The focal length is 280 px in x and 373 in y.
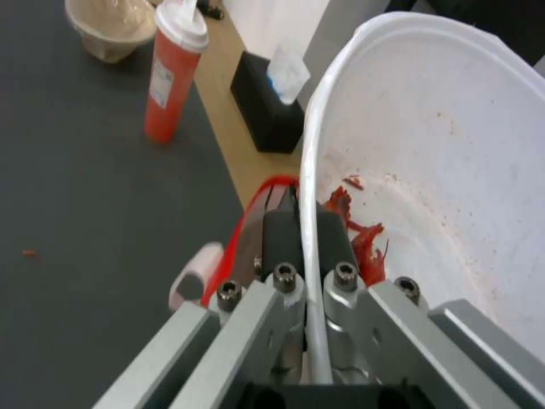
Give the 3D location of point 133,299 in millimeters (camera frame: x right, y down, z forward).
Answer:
(-197, 100, 388)

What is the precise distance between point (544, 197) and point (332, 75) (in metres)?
0.16

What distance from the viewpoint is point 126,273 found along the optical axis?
401mm

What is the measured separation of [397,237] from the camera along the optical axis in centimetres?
20.3

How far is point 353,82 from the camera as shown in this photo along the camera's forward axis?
0.542 feet

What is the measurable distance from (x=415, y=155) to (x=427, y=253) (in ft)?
0.18

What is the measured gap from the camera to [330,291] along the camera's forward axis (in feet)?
0.29

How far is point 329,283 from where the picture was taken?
0.09 m

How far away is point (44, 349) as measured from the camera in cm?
31.4

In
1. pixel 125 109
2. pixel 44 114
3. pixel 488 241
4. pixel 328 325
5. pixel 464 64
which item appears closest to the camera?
pixel 328 325

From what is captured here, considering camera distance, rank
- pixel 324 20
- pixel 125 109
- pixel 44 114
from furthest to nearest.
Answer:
pixel 324 20
pixel 125 109
pixel 44 114

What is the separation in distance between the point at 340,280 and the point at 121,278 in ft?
1.29

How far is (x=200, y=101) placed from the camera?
2.264 ft

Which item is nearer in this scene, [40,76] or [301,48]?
[40,76]

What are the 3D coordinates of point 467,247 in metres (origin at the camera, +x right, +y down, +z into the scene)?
(0.144, 0.024, 0.200)

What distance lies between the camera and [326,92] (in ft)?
0.41

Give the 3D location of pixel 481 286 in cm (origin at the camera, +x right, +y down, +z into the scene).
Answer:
(15.0, 4.4, 19.5)

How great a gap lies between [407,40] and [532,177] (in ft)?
0.35

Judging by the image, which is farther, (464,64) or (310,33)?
(310,33)

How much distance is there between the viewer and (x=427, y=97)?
18.2cm

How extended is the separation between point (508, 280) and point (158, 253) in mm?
427
